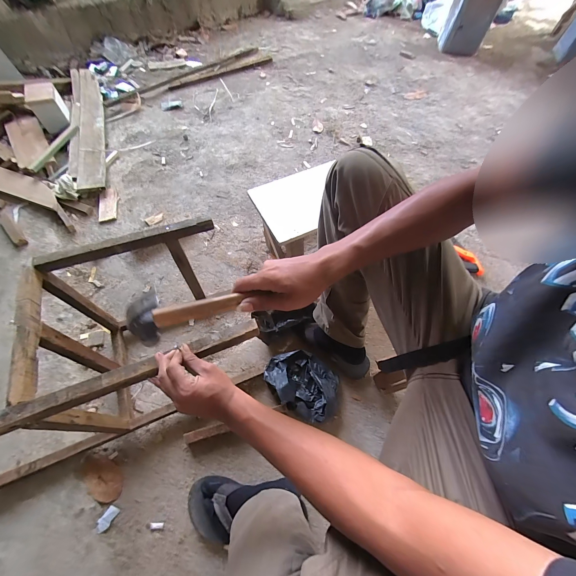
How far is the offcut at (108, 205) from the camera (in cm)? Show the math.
Endpoints: (109, 187), (107, 222)
Real size ≈ 14.0 cm
Size in pixels = sqrt((109 - 107)^2 + (222 - 187)^2) = 35 px
Focal length ≈ 250 px
Distance = focal length * real size / size in pixels = 250 * 14.0 / 35 = 100.0 cm
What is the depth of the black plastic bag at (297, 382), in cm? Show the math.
Endpoints: (271, 358), (336, 413)
Real size ≈ 23.1 cm
Size in pixels = sqrt((336 - 271)^2 + (413 - 358)^2) = 85 px
Distance = focal length * real size / size in pixels = 250 * 23.1 / 85 = 67.9 cm
